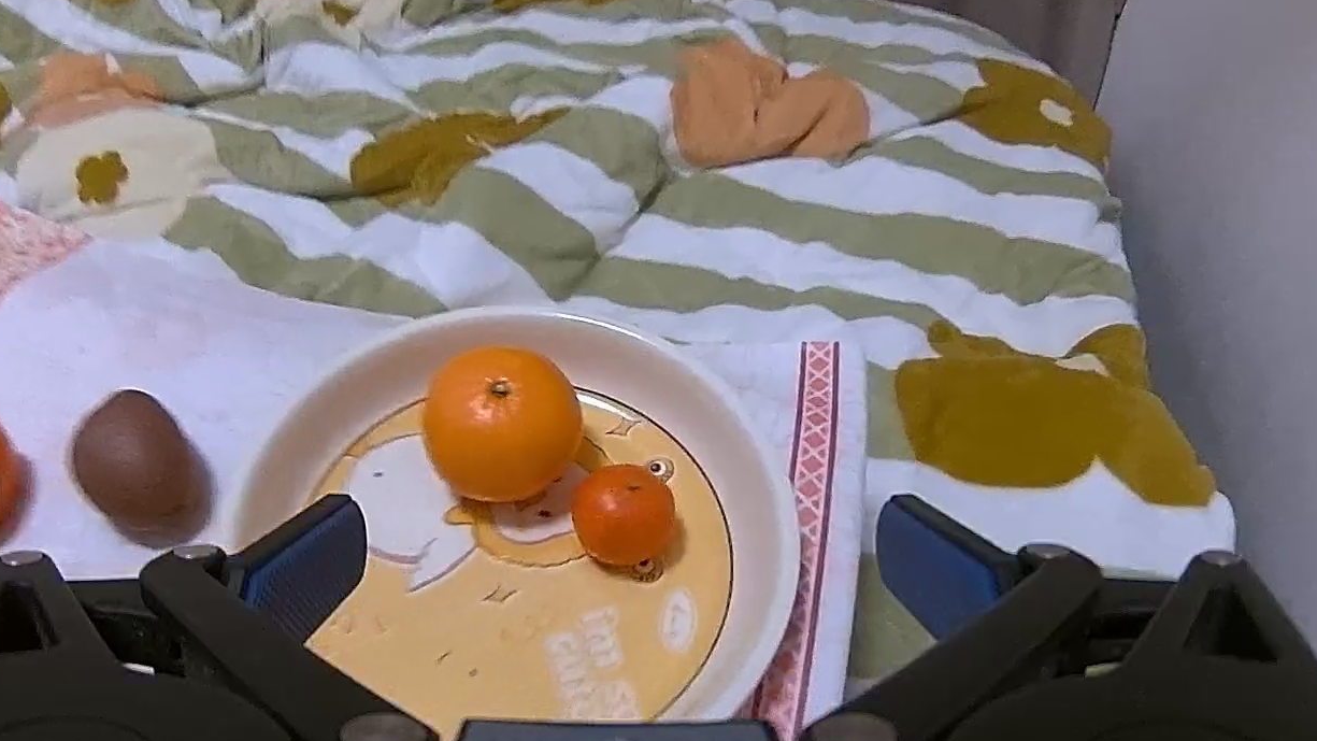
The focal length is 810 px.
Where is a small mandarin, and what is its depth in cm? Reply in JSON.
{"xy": [623, 515], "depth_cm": 26.9}
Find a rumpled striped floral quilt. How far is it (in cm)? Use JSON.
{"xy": [606, 169], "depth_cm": 73.2}
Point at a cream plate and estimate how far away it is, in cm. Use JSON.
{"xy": [757, 470], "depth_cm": 28.5}
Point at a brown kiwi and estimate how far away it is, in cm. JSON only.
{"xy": [139, 465], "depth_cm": 27.2}
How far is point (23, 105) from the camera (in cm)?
84.5
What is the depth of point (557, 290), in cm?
66.4
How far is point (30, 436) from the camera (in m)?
0.315
